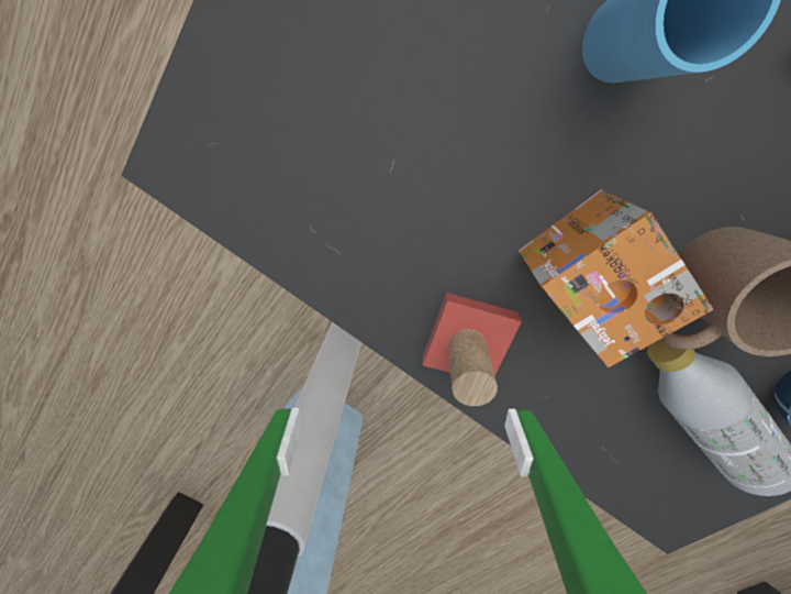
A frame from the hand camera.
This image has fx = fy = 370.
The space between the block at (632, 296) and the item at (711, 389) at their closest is 2.0 inches.
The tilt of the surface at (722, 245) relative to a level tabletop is 87 deg.
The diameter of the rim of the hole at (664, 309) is 1.0 inches.
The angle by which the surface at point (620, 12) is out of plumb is 0 deg.
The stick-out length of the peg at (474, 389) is 2.4 inches.
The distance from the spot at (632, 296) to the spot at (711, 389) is 5.0 inches.
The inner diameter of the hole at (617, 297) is 1.0 inches.
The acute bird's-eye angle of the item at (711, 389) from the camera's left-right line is 46 deg.
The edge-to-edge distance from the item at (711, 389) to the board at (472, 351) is 4.3 inches.
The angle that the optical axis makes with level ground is 63 deg.
